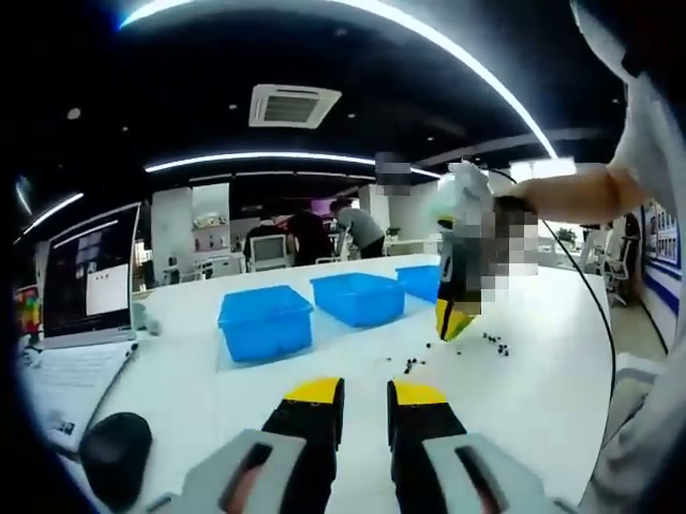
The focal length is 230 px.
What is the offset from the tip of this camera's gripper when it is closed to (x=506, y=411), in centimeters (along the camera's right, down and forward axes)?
(12.2, 5.8, 0.4)

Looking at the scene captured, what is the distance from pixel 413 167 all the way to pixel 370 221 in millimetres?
2875

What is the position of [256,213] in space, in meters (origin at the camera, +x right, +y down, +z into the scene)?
(-2.192, -1.380, 4.386)

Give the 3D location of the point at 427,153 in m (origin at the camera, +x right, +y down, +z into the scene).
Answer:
(1.370, -2.470, 3.865)

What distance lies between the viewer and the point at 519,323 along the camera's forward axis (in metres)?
0.28

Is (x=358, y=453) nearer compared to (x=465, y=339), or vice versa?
(x=358, y=453)

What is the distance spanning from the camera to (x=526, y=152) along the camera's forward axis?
9.980ft

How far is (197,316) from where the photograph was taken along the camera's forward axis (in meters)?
0.39

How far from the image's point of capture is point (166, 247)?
9.451ft

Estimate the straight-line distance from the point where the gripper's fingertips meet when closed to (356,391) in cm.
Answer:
8.2

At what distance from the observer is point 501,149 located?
3.03m

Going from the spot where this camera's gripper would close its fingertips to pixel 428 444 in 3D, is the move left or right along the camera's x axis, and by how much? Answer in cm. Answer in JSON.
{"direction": "right", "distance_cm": 2.4}

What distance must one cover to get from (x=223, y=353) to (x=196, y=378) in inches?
2.52

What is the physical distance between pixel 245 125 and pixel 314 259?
6.912 feet

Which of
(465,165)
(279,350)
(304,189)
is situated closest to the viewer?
(465,165)

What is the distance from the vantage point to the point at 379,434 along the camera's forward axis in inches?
5.23

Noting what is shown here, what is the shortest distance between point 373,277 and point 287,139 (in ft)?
11.38

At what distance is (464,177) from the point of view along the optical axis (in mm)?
194

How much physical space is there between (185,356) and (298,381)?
17.9 centimetres

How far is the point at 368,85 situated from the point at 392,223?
3702mm

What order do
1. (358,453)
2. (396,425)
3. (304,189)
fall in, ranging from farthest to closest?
(304,189)
(358,453)
(396,425)

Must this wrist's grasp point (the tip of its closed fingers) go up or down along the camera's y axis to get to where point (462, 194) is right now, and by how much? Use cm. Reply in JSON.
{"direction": "up", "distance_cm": 13.5}

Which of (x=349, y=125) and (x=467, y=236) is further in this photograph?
(x=349, y=125)

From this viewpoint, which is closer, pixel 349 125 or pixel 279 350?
pixel 279 350

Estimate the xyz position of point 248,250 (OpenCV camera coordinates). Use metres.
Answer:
(-1.345, -0.336, 2.512)

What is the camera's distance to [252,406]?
6.24 inches

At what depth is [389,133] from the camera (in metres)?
3.03
